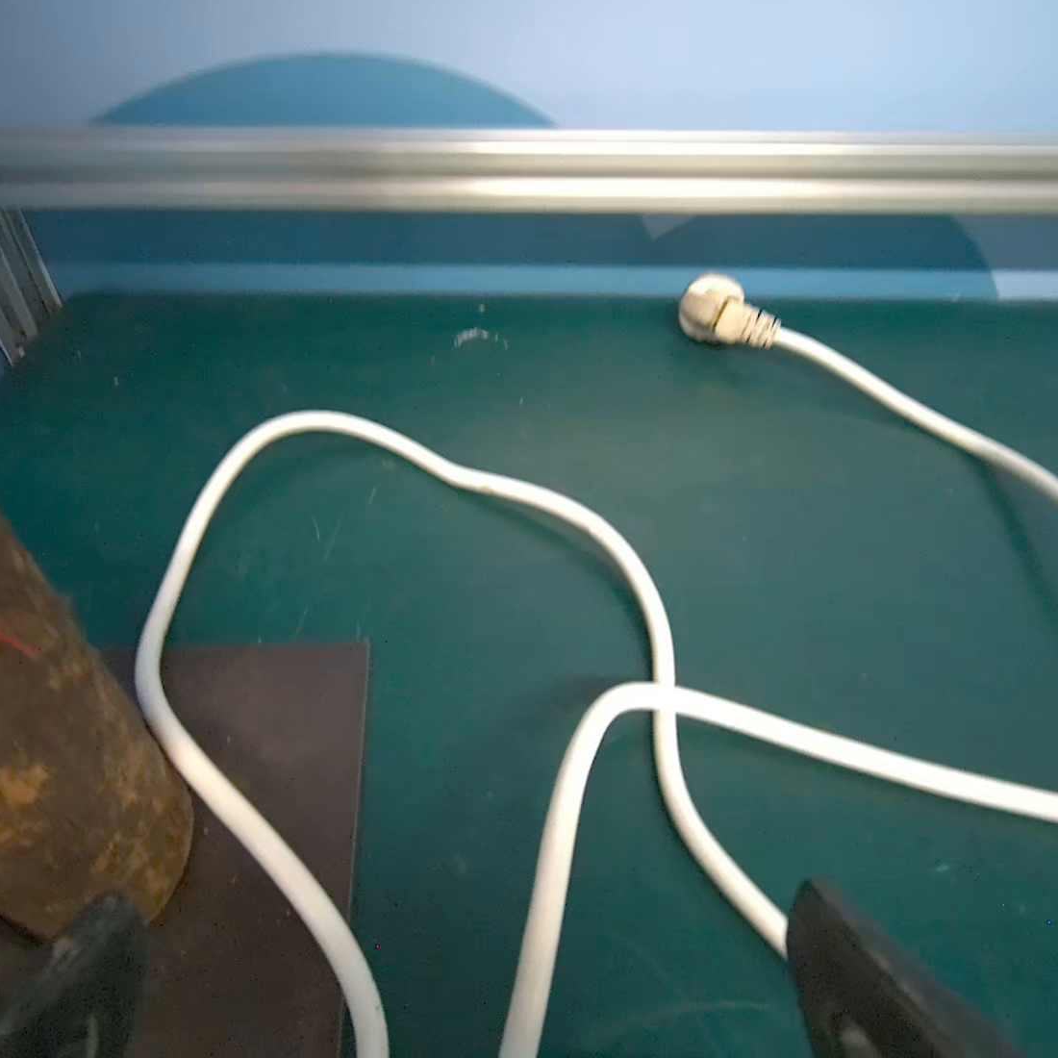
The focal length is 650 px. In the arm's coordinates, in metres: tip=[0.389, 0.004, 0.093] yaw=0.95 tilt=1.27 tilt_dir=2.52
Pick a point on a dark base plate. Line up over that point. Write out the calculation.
Dark base plate: at (268, 752)
Spot straight below the gripper: (456, 1023)
Error right in the image ≈ -0.058 m
Error up in the image ≈ 0.062 m
Image right, in the arm's axes = (cos(yaw), sin(yaw)) = (cos(0.95), sin(0.95)) = (0.582, 0.813)
Image up, in the arm's axes = (-sin(yaw), cos(yaw)) = (-0.813, 0.582)
Move = error right × image right + error up × image up = -0.058 × (0.582, 0.813) + 0.062 × (-0.813, 0.582) = (-0.084, -0.011) m
New position = tip + move = (0.389, 0.004) + (-0.084, -0.011) = (0.305, -0.007) m
Length of the move = √((-0.084)² + (-0.011)²) = 0.085 m
Already lined up (within 0.02 m)? 0.085 ≥ 0.02, so no
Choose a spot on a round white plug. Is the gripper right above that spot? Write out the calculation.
Round white plug: at (710, 307)
Spot straight below the gripper: (456, 1023)
Error right in the image ≈ 0.130 m
Error up in the image ≈ 0.280 m
Image right, in the arm's axes = (cos(yaw), sin(yaw)) = (cos(0.95), sin(0.95)) = (0.582, 0.813)
Image up, in the arm's axes = (-sin(yaw), cos(yaw)) = (-0.813, 0.582)
Move = error right × image right + error up × image up = 0.130 × (0.582, 0.813) + 0.280 × (-0.813, 0.582) = (-0.152, 0.269) m
New position = tip + move = (0.389, 0.004) + (-0.152, 0.269) = (0.237, 0.273) m
Length of the move = √((-0.152)² + 0.269²) = 0.309 m
Lined up (within 0.02 m)? 0.309 ≥ 0.02, so no
